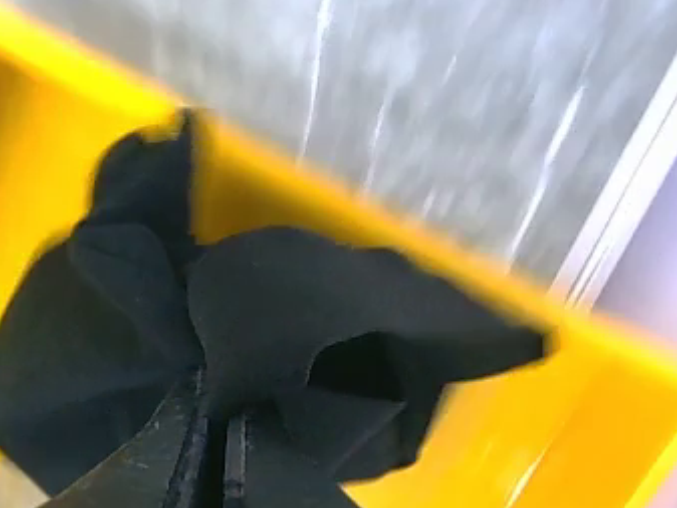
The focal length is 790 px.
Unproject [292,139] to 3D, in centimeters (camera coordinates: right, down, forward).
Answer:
(-2.0, -4.9, 34.3)

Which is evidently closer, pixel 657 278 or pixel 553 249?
pixel 553 249

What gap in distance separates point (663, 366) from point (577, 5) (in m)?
0.168

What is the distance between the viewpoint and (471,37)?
356 mm

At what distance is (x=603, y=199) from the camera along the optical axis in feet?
1.349

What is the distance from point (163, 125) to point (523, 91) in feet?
0.607

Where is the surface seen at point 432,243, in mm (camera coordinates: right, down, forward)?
(36, -4, 314)

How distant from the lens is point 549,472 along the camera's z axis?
17.22 inches

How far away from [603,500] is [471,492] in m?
0.069

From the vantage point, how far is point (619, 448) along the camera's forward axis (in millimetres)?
410

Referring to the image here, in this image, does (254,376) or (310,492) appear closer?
(310,492)

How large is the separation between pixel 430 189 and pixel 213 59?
11.8cm

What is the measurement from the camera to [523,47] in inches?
14.41

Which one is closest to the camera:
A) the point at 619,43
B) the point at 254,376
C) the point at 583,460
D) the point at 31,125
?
the point at 254,376

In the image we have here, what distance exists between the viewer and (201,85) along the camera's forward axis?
1.055 feet

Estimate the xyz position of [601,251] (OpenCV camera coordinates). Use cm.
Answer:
(13.6, -0.1, 42.7)

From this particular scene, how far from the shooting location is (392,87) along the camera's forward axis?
1.151 ft

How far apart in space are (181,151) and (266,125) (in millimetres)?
105

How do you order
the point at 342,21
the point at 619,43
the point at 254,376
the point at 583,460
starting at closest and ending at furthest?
the point at 254,376 → the point at 342,21 → the point at 619,43 → the point at 583,460

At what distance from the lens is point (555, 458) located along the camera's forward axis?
436 millimetres

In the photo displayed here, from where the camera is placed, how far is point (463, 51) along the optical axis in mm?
357

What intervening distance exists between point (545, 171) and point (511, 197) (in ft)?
0.067

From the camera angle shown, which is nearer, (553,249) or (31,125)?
(31,125)
